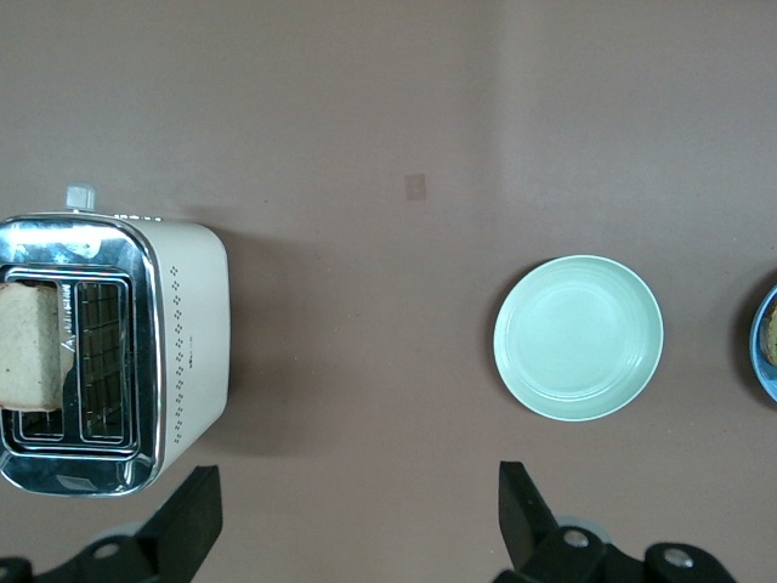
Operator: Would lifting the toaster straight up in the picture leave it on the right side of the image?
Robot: No.
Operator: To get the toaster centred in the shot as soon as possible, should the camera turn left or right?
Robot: Left.
